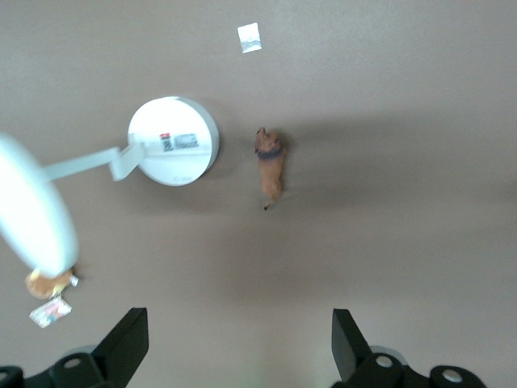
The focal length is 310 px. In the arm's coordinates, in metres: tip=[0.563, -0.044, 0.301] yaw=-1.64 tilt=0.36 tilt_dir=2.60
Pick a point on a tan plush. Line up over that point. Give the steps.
Tan plush: at (270, 151)
Going straight down, the gripper lands at: (288, 157)
Offset right in the image ≈ -0.015 m
Offset up in the image ≈ 0.027 m
Image right, in the arm's axes = (cos(yaw), sin(yaw)) = (cos(-1.64), sin(-1.64)) = (-0.069, -0.998)
Image up, in the arm's axes = (-sin(yaw), cos(yaw)) = (0.998, -0.069)
Move = offset right × image right + offset up × image up = -0.015 × (-0.069, -0.998) + 0.027 × (0.998, -0.069) = (0.028, 0.013) m
Target = tip + move = (0.563, -0.044) + (0.028, 0.013) = (0.591, -0.031) m
Distance to move = √(0.028² + 0.013²) = 0.031 m
Already lined up (within 0.02 m)? 0.031 ≥ 0.02, so no
